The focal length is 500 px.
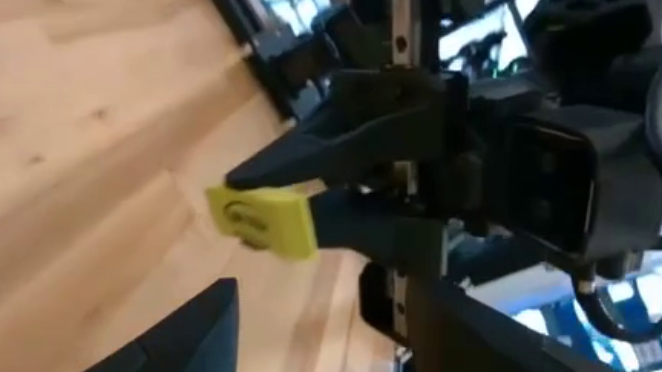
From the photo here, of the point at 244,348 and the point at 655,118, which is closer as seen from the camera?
the point at 655,118

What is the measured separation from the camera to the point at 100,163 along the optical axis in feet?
1.001

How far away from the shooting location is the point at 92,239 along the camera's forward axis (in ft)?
0.892

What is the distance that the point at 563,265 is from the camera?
195 millimetres

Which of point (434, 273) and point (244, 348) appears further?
point (244, 348)

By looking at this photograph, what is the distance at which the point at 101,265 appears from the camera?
26.9 cm

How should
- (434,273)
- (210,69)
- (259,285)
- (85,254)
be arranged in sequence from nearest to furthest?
(434,273) → (85,254) → (259,285) → (210,69)

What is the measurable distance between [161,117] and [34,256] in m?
0.186

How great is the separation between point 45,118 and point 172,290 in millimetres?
132

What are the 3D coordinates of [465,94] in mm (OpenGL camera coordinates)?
(49, 34, -194)

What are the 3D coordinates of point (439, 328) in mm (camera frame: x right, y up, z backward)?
(19, -25, -89)

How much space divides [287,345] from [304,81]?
35.3cm

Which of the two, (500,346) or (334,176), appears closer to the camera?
(500,346)

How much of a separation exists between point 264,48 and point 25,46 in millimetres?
365

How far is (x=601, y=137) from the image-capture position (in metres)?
0.175

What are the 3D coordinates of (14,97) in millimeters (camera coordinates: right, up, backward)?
(-180, 51, -265)

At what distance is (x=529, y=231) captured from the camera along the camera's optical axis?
19.8cm

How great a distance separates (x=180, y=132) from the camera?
407 millimetres

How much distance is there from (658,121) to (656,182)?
0.020 metres

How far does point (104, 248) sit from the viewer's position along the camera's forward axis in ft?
0.910

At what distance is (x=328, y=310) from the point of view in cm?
51.7

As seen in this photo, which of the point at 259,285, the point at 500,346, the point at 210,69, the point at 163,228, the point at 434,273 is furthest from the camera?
the point at 210,69

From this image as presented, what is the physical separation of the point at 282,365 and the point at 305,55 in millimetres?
389
